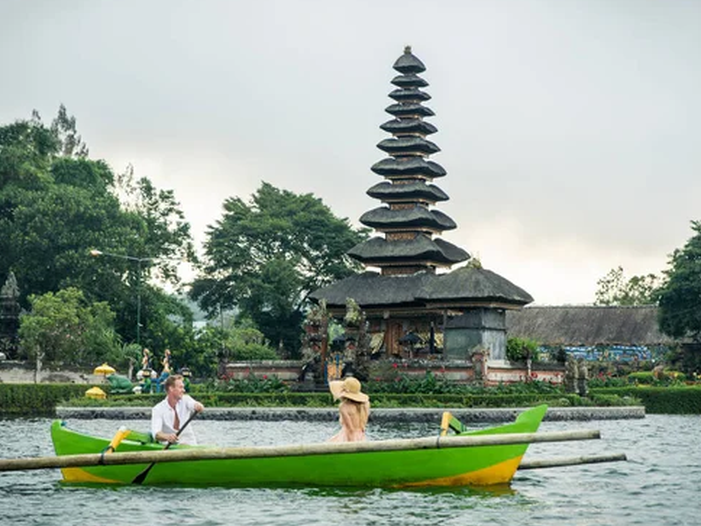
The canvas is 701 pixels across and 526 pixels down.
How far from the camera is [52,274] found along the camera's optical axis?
251 feet

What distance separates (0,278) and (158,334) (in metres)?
11.8

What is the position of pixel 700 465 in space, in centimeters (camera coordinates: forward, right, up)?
(2566, 806, -467)

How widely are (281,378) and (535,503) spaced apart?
36840mm

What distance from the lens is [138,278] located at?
75038mm

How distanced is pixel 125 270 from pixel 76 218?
5.04 metres

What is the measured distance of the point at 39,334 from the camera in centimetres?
6517

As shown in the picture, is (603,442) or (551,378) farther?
(551,378)

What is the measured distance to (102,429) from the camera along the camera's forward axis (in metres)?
38.8

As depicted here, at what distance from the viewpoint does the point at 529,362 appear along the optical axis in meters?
54.6

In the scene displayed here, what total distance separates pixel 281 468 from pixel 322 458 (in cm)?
84

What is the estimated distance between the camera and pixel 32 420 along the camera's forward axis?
154 ft

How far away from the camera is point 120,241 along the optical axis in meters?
76.9

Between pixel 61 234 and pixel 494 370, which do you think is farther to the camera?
pixel 61 234

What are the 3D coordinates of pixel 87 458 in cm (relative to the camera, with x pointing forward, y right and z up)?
(1961, -465, -346)

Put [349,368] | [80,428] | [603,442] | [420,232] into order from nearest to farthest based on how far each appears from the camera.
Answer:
[603,442], [80,428], [349,368], [420,232]

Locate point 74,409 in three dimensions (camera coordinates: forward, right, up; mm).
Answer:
(45295, -11281, -5982)

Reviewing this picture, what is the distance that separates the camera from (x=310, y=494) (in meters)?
19.5

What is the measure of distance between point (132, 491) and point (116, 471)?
644 mm

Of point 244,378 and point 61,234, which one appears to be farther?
point 61,234

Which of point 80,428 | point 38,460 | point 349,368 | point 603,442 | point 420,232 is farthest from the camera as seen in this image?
point 420,232

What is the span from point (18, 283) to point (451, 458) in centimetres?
6290

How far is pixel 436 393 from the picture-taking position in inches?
1908
